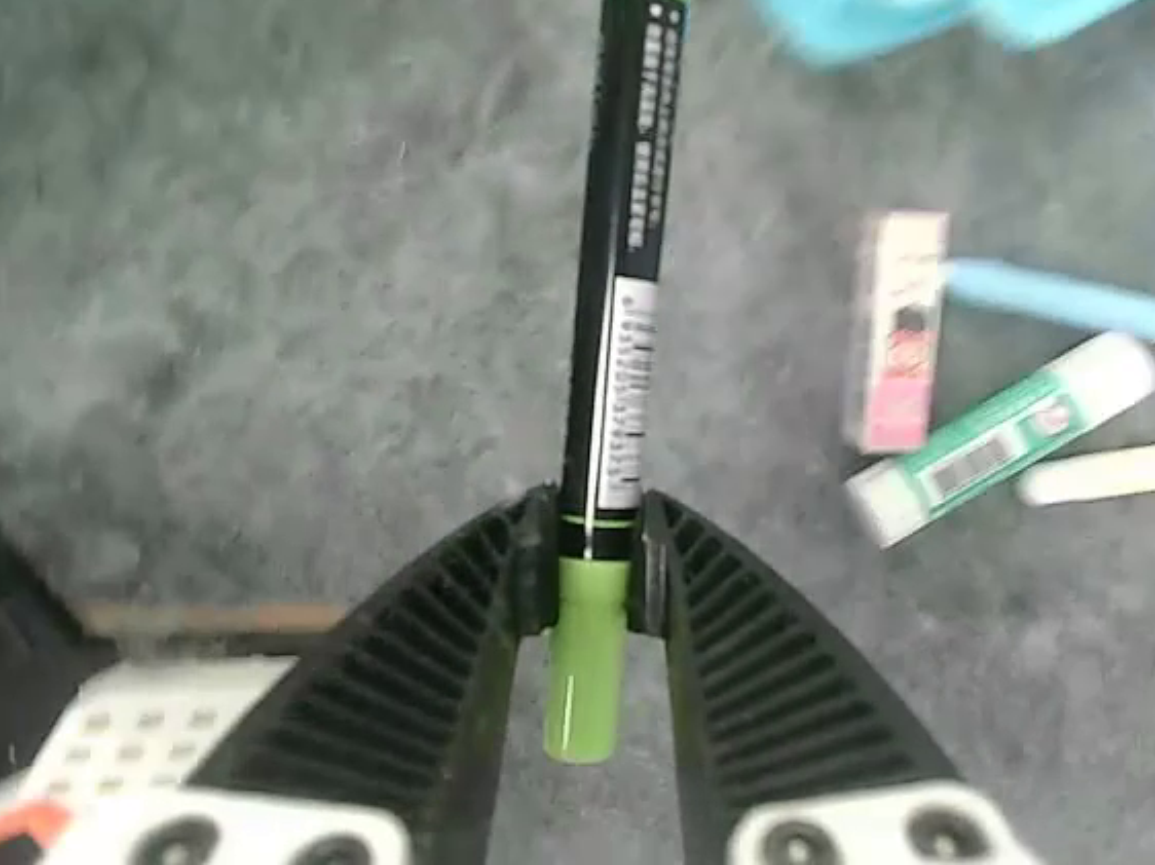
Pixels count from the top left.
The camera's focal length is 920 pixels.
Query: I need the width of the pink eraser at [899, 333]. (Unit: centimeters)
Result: roughly 2.0cm
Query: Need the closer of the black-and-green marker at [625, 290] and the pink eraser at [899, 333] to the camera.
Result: The closer one is the black-and-green marker.
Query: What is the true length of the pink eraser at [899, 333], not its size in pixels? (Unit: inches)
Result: I make the pink eraser at [899, 333] about 2.4in.
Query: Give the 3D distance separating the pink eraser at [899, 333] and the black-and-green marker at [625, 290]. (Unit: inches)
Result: About 4.7in apart.
